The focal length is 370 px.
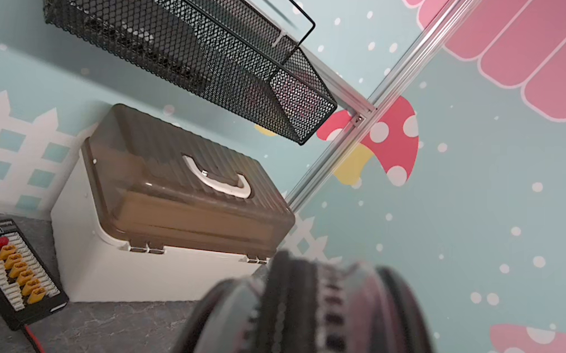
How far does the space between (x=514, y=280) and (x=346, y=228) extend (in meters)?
0.345

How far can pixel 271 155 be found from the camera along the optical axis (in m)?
0.827

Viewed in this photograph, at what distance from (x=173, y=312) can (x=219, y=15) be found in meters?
0.446

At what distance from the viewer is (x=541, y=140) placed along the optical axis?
0.672 m

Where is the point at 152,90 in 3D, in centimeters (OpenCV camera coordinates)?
(-20.6, -12.8, 58.9)

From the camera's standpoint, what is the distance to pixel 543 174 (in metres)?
0.658

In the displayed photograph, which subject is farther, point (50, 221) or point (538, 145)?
point (538, 145)

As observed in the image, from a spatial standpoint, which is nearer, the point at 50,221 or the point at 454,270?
the point at 50,221

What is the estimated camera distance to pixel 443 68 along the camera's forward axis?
2.679 ft

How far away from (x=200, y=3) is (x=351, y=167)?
0.527m

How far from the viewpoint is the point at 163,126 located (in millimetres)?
570

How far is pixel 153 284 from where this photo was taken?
0.566m

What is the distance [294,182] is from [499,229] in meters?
0.449

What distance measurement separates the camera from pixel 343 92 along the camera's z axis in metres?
0.796

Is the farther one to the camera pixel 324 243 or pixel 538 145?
pixel 324 243

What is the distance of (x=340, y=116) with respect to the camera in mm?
865

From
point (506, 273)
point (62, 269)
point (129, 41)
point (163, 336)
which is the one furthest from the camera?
point (506, 273)

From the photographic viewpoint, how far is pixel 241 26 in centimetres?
55.6

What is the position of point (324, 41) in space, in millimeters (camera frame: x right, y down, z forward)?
(79, -241, 711)

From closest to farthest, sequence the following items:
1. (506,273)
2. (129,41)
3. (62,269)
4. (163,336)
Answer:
(129,41), (62,269), (163,336), (506,273)

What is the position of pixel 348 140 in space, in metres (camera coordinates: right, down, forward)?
(0.158, -0.082, 0.900)

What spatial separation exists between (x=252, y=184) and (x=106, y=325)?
0.970ft

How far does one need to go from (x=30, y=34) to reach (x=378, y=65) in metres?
0.643
